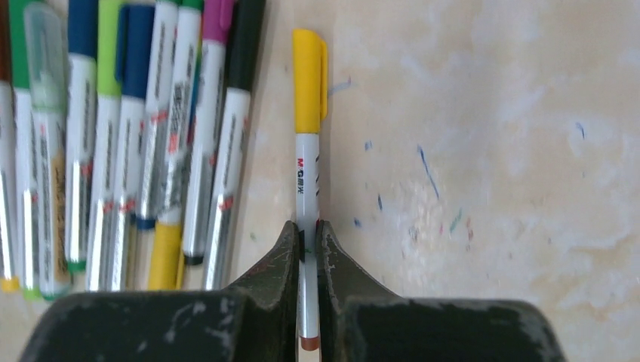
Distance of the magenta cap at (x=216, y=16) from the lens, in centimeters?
14 cm.
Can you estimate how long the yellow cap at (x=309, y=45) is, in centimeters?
4 cm.
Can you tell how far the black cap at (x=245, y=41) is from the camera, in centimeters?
14 cm.
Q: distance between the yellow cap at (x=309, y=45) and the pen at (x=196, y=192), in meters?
0.08 m.
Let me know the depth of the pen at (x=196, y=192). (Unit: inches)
6 in.
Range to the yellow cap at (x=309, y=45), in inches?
5 in.
